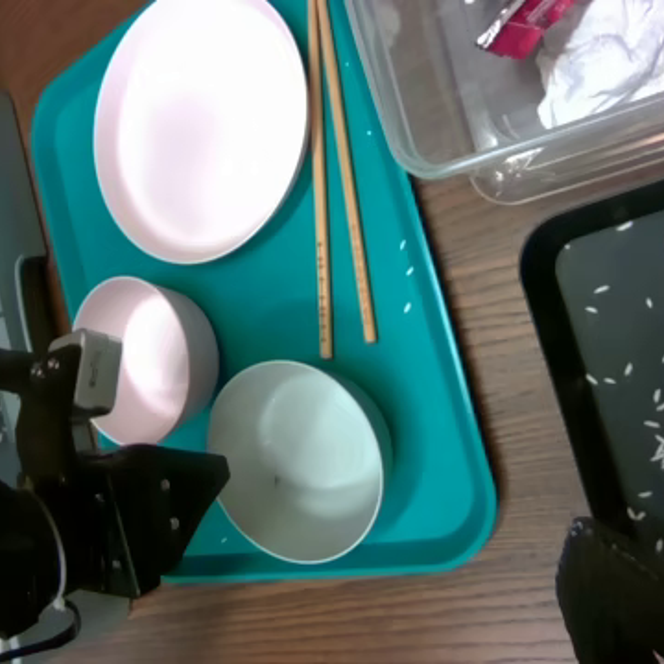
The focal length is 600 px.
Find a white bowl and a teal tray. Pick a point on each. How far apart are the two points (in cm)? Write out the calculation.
White bowl: at (297, 425), depth ≈ 39.5 cm
Teal tray: at (251, 288), depth ≈ 41.0 cm
Difference across the image ≈ 9.6 cm
Depth difference = 41.0 - 39.5 = 1.5 cm
Distance = √(difference across the image² + depth difference²) = √(9.6² + 1.5²) = 9.7 cm
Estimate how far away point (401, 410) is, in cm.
35.7
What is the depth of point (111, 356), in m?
0.318
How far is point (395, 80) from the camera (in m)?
0.248
